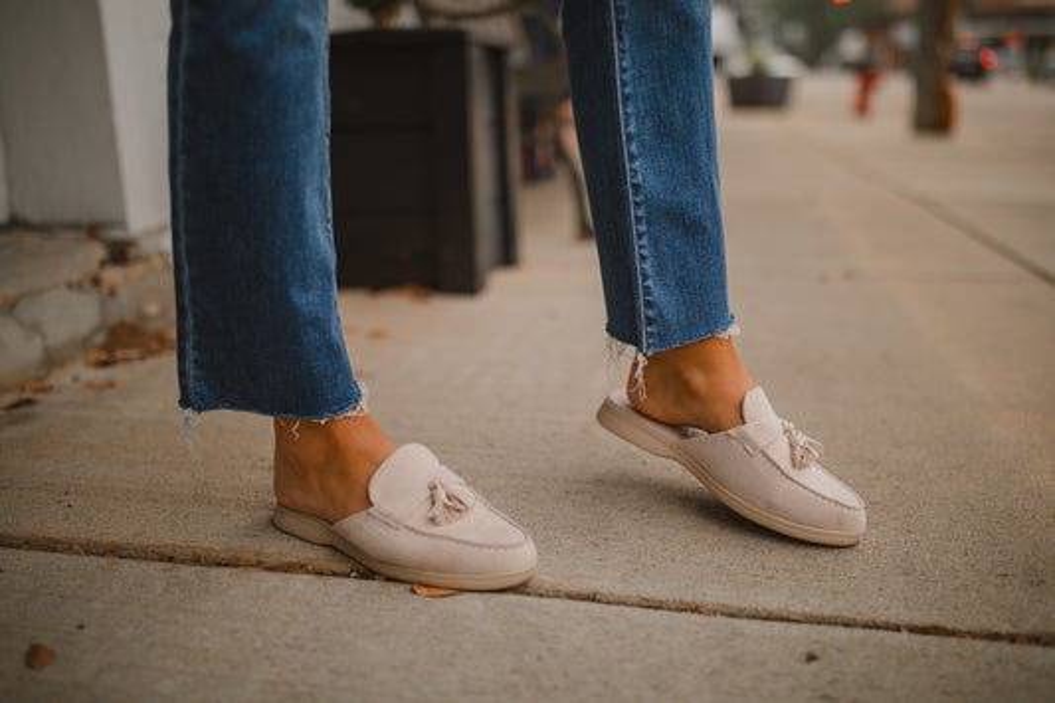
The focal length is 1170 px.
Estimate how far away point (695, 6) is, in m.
1.01
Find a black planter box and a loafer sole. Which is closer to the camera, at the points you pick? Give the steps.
Black planter box: pixel (422, 159), depth ~ 193.3 cm
Loafer sole: pixel (386, 569), depth ~ 98.1 cm
Depths: 98.1 < 193.3
Answer: loafer sole
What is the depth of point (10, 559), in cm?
100.9
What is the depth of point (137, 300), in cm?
163.2
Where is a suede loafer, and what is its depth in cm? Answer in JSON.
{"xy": [753, 468], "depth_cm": 104.4}
